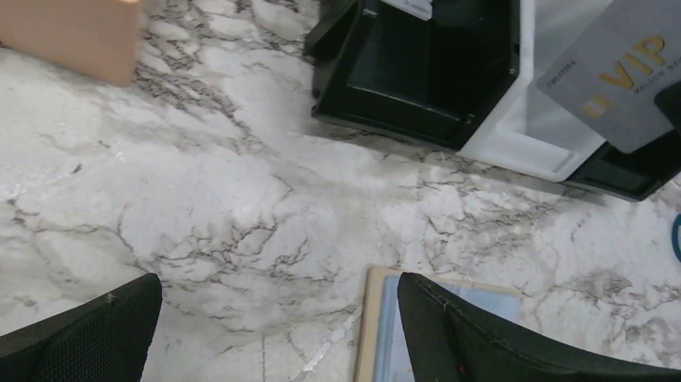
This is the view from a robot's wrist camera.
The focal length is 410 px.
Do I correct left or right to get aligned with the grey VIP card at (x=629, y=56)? Right.
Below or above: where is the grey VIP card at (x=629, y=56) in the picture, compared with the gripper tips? Above.
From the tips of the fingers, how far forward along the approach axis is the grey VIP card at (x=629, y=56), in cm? 7.0 cm.
